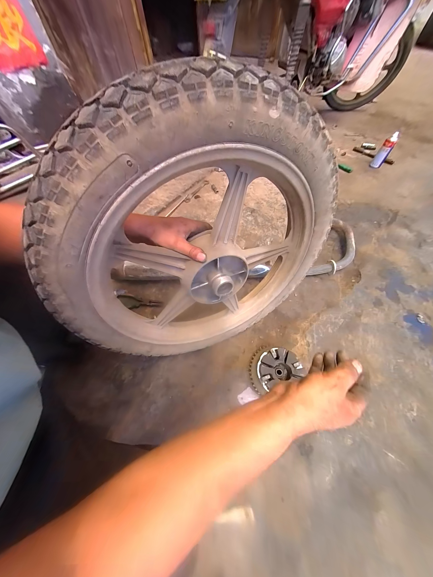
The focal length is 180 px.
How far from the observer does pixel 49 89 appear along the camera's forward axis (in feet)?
3.43

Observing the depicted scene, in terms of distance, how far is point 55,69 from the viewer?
1.04 metres

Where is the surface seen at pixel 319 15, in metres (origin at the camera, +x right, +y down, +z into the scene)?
(0.582, -1.541, 1.032)

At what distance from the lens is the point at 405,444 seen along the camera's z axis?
0.51 meters

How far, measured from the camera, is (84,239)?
0.782 feet

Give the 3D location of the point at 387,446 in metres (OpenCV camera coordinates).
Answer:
(0.478, 0.442, 0.511)

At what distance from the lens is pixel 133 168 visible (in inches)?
8.20

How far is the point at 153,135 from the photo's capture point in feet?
0.64

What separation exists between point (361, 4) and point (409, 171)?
131.8 cm

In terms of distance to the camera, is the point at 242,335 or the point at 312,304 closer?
the point at 242,335

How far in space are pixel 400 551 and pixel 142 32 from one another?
2.91m

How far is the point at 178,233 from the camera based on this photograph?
0.34m

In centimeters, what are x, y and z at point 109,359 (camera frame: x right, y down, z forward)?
(-36.0, 23.7, 61.3)

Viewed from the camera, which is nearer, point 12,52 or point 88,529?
point 88,529

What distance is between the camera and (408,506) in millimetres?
456

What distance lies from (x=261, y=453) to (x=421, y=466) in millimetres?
645

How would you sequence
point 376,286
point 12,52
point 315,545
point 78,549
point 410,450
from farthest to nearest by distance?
point 12,52
point 376,286
point 410,450
point 315,545
point 78,549

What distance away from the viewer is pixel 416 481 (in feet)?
1.56

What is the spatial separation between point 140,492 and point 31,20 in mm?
1913

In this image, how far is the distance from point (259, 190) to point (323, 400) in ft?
3.73

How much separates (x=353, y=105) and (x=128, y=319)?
2909 millimetres

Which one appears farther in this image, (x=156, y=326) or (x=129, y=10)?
(x=129, y=10)

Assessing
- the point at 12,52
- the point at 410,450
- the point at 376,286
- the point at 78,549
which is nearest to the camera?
the point at 78,549
